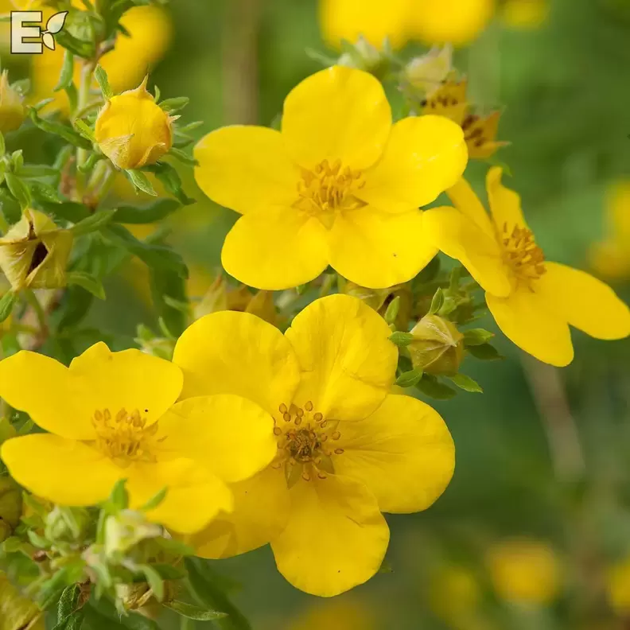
The flower center at 305,443 appears at a camera distance of 14.4 cm.
Looking through the camera, point 264,484 is about 14.0 cm away.
The distance between the lens and the yellow petal at 238,359 is 14.2 cm.
